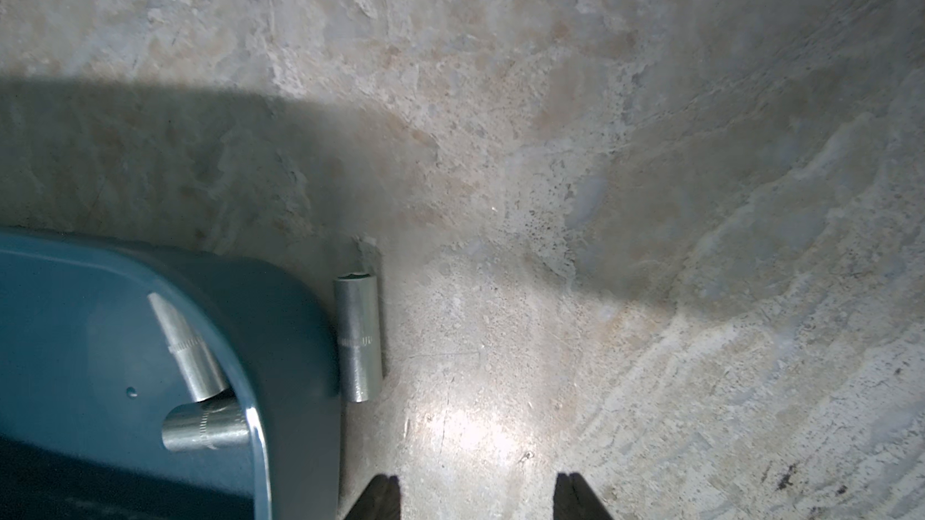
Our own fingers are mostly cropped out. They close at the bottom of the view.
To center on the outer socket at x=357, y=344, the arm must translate left.
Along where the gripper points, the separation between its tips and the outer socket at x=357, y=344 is 2.1 inches.
